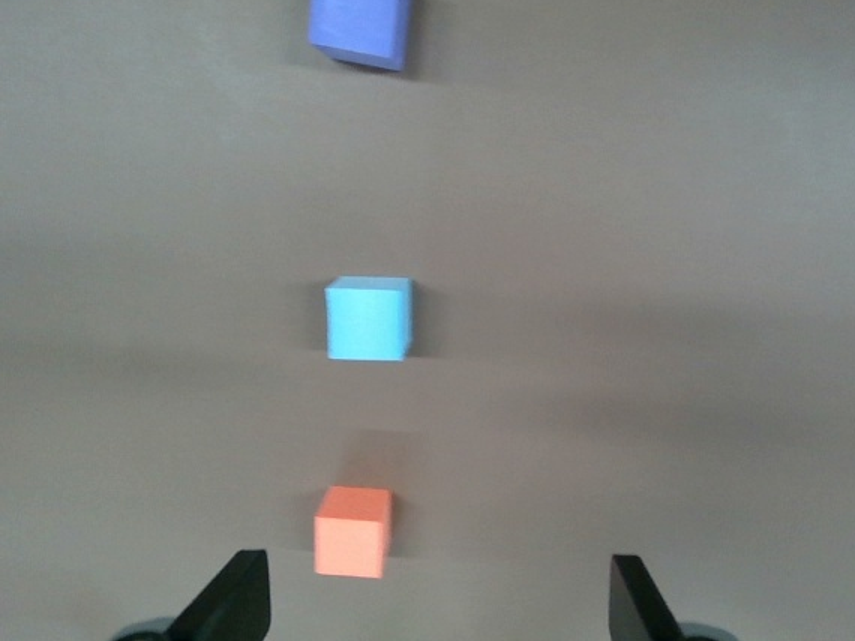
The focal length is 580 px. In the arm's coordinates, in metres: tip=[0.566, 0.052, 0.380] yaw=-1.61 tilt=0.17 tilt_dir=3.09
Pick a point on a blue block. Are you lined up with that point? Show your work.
Blue block: at (354, 26)
Going straight down, the gripper lands at: (468, 299)
Error right in the image ≈ -0.078 m
Error up in the image ≈ 0.214 m
Image right, in the arm's axes = (cos(yaw), sin(yaw)) = (cos(-1.61), sin(-1.61)) = (-0.039, -0.999)
Image up, in the arm's axes = (-sin(yaw), cos(yaw)) = (0.999, -0.039)
Move = error right × image right + error up × image up = -0.078 × (-0.039, -0.999) + 0.214 × (0.999, -0.039) = (0.217, 0.070) m
Goal = tip + move = (0.566, 0.052) + (0.217, 0.070) = (0.783, 0.122) m
Length of the move = √(0.217² + 0.070²) = 0.228 m
Lined up (within 0.02 m)? 0.228 ≥ 0.02, so no
